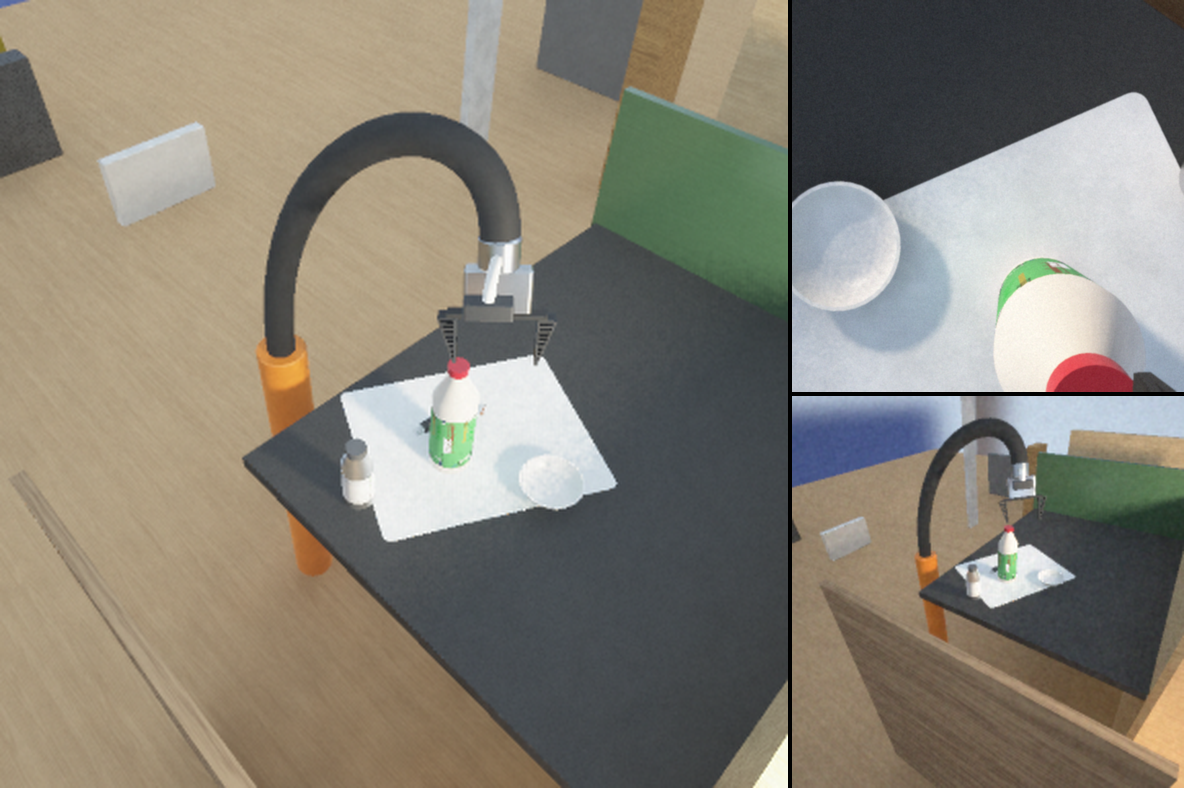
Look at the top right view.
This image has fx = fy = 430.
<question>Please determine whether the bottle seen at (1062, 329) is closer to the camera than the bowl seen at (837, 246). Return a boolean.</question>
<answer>True</answer>
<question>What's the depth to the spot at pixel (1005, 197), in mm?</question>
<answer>Around 348 mm</answer>
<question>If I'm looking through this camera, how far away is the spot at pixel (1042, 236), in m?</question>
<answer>Around 0.345 m</answer>
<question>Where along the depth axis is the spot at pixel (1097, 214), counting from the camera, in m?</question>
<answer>Around 0.345 m</answer>
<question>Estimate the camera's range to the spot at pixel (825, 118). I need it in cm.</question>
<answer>Around 36.0 cm</answer>
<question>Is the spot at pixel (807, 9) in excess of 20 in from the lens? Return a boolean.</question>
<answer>False</answer>
